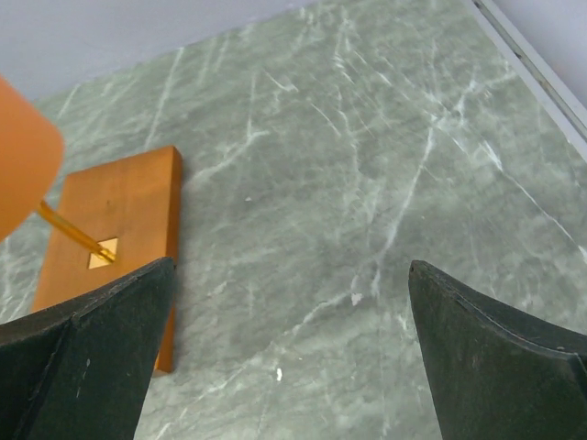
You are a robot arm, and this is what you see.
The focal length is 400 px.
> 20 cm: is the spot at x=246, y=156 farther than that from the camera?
yes
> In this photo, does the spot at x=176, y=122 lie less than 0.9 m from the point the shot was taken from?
yes
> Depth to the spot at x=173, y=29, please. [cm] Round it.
around 50 cm
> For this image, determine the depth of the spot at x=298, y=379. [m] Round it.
around 0.27 m
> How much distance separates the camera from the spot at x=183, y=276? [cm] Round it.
around 33 cm
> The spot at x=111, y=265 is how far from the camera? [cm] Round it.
around 33 cm
